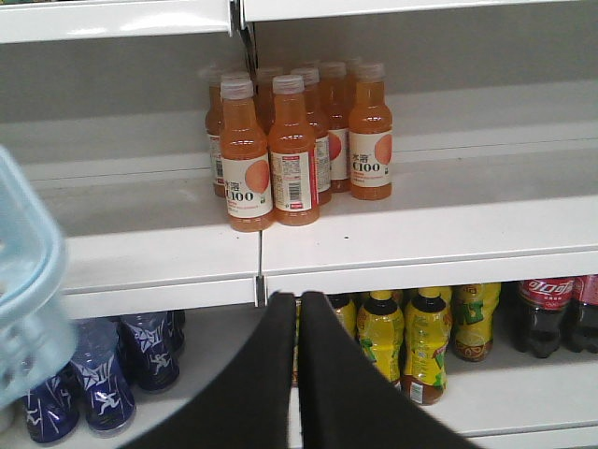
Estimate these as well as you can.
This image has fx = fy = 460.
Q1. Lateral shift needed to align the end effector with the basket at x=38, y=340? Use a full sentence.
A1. Measured sideways from the fingers, the position of the basket at x=38, y=340 is 17.1 cm left.

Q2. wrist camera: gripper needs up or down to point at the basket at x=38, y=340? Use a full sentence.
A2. In my own camera frame, to point at the basket at x=38, y=340 I have to go down.

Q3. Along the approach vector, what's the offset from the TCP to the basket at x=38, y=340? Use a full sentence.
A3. The axial distance from the jaws to the basket at x=38, y=340 is 15.6 cm.

